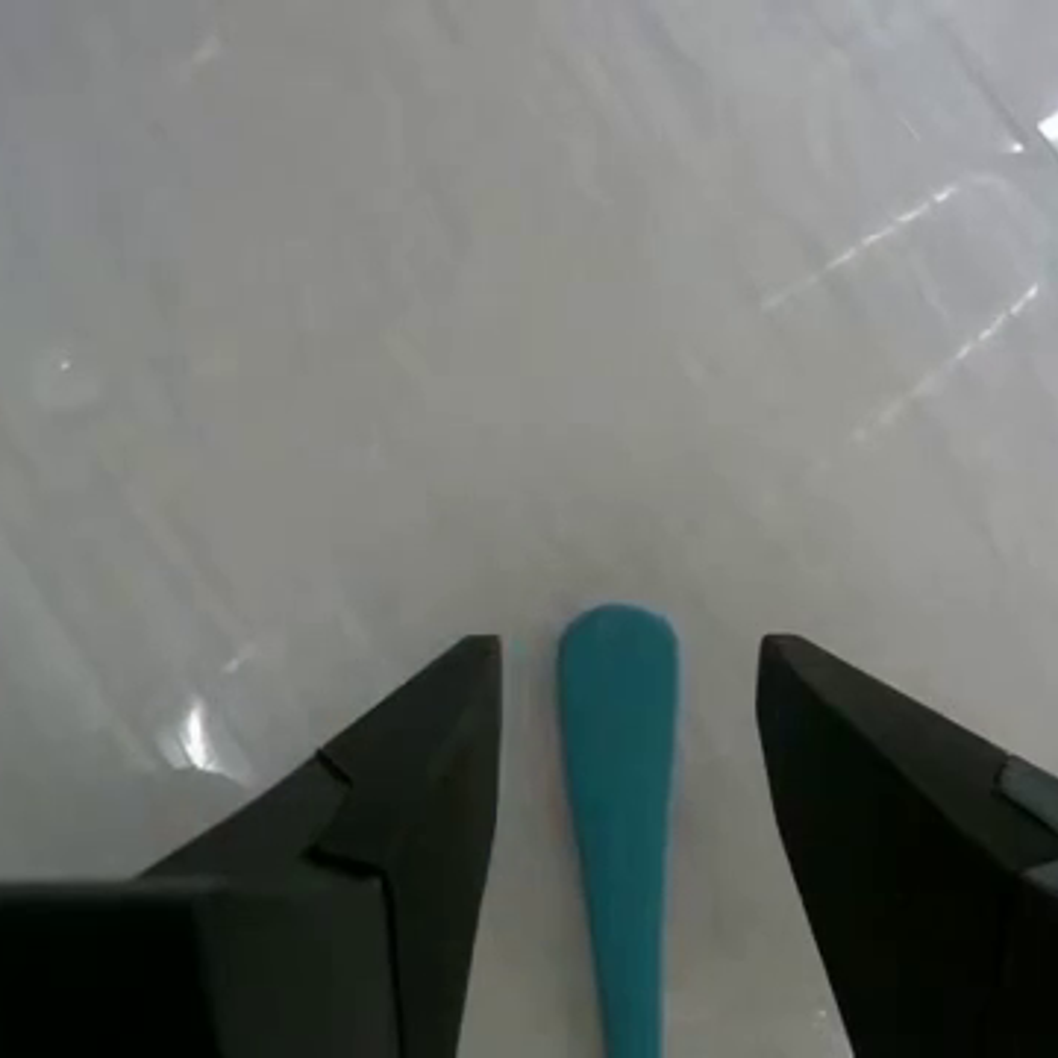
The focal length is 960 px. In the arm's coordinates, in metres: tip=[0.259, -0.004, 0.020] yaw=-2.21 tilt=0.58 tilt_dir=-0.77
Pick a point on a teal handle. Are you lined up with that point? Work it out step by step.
Teal handle: at (618, 853)
Where the gripper would land: (618, 696)
Gap right in the image ≈ 0.000 m
Gap up in the image ≈ -0.022 m
Image right, in the arm's axes = (cos(yaw), sin(yaw)) = (cos(-2.21), sin(-2.21)) = (-0.597, -0.803)
Image up, in the arm's axes = (-sin(yaw), cos(yaw)) = (0.803, -0.597)
Move = gap right × image right + gap up × image up = 0.000 × (-0.597, -0.803) + (-0.022) × (0.803, -0.597) = (-0.018, 0.013) m
Goal = tip + move = (0.259, -0.004) + (-0.018, 0.013) = (0.241, 0.009) m
Distance to move = √((-0.018)² + 0.013²) = 0.022 m
Lined up (within 0.02 m)? 0.022 ≥ 0.02, so no
